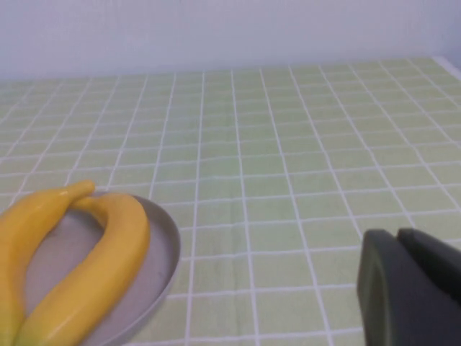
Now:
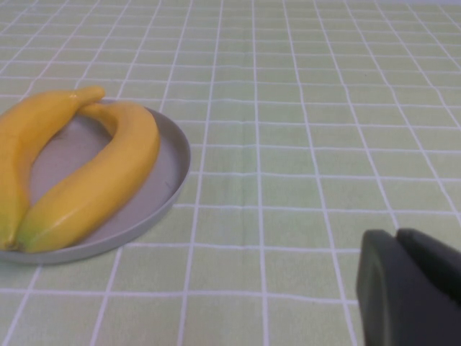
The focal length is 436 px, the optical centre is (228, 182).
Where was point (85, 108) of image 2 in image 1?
[77, 202]
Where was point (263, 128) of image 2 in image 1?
[250, 204]
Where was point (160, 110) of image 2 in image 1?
[150, 195]
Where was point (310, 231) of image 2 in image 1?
[304, 311]
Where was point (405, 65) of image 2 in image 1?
[382, 125]
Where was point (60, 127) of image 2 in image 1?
[53, 225]
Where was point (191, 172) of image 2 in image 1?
[182, 259]
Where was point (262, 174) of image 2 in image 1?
[252, 253]
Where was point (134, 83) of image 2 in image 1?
[123, 169]
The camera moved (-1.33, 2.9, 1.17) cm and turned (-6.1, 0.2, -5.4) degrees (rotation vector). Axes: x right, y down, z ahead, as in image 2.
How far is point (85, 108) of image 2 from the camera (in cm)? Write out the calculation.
Same point in image 1: (77, 202)
Lens distortion: small
Without the rotation = (77, 202) rotated by (6.1, -0.2, 5.4) degrees = (76, 141)
Shift in y = 141 - 108 = 33 px
Pixels from centre = 141 - 182 = -41 px
Depth = (focal length * move down - pixels from centre * move ahead) / shift = (436 * 2.9 - (-41) * 1.17) / 33 = (1264.4 - (-47.97)) / 33 = 1312.37 / 33 = 39.8 cm
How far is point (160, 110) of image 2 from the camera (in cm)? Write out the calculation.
Same point in image 1: (150, 195)
Lens distortion: small
Without the rotation = (150, 195) rotated by (6.1, -0.2, 5.4) degrees = (149, 141)
Shift in y = 141 - 110 = 31 px
Pixels from centre = 141 - 182 = -41 px
Depth = (focal length * move down - pixels from centre * move ahead) / shift = (436 * 2.9 - (-41) * 1.17) / 31 = (1264.4 - (-47.97)) / 31 = 1312.37 / 31 = 42.3 cm
